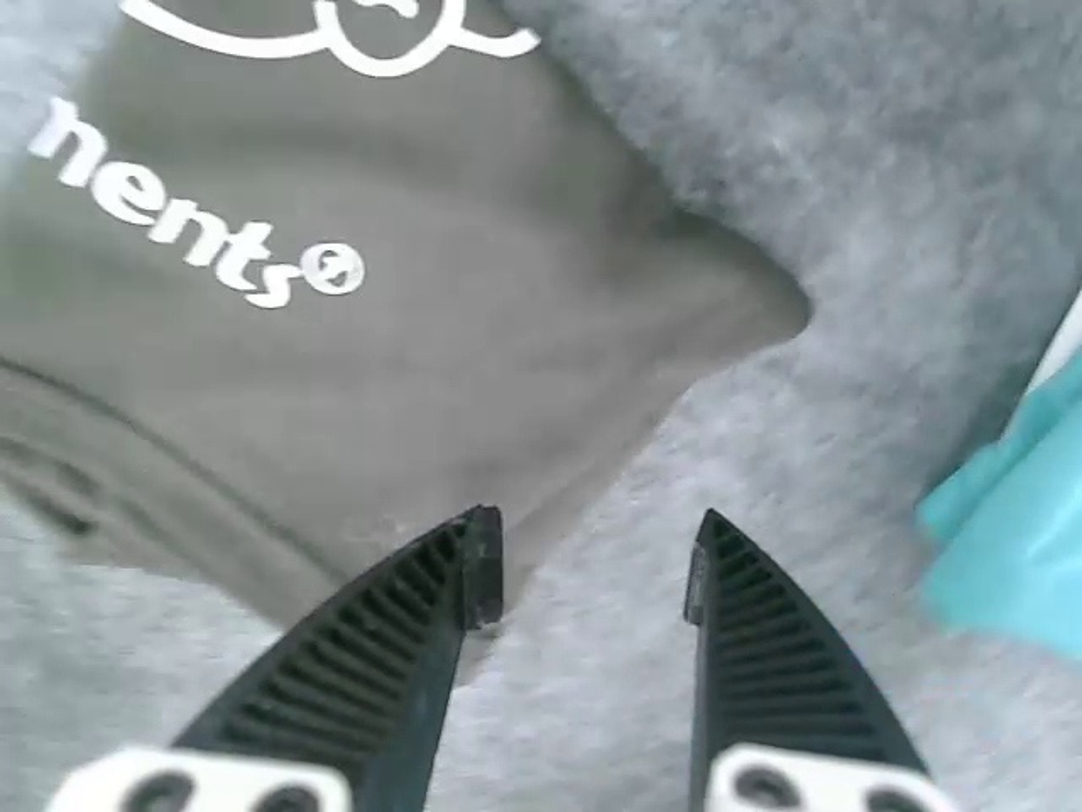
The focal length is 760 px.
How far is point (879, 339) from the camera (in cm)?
20.0
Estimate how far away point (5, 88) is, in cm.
18.2
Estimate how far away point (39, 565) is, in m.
0.24
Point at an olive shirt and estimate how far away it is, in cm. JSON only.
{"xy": [340, 339], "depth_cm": 20.5}
